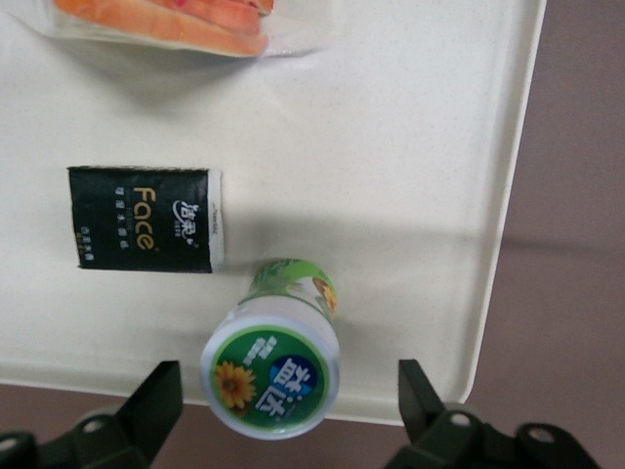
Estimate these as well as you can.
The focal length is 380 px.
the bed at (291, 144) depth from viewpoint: Not in the image.
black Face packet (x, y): (144, 231)
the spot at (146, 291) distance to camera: 9 inches.
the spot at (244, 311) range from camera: 6 inches.
